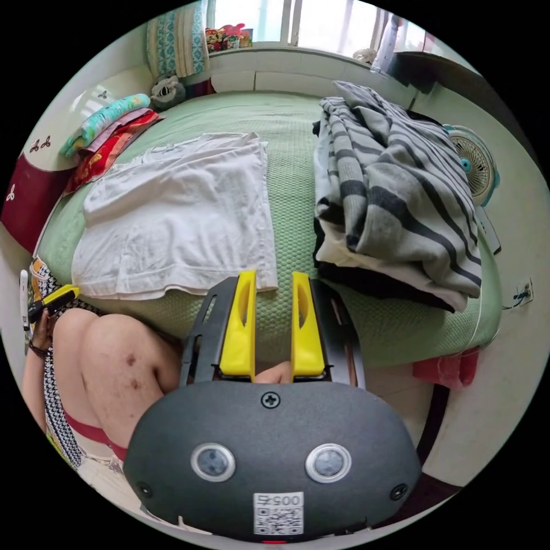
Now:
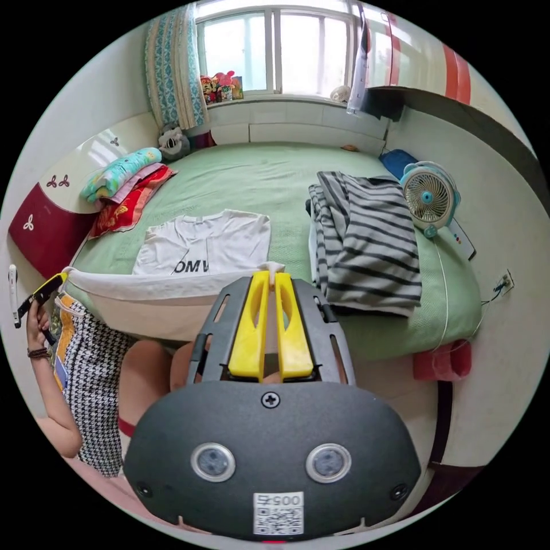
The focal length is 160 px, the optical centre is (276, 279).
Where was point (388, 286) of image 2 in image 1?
[458, 253]
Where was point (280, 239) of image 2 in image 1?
[273, 168]
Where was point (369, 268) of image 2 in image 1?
[442, 201]
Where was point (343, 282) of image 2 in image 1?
[409, 204]
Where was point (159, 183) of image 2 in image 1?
[141, 127]
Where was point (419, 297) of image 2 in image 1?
[480, 282]
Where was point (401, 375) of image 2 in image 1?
[401, 371]
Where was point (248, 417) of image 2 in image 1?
on the gripper
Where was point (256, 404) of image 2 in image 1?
on the gripper
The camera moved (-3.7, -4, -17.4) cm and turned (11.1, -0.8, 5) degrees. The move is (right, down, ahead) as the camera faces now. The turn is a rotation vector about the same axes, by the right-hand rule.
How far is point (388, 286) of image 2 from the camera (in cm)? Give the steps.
Same point in image 1: (458, 253)
Lens distortion: too large to triangulate
Estimated depth ≈ 27.0 cm
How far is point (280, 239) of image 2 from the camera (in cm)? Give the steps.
Same point in image 1: (273, 168)
Lens distortion: too large to triangulate
Estimated depth ≈ 49.6 cm
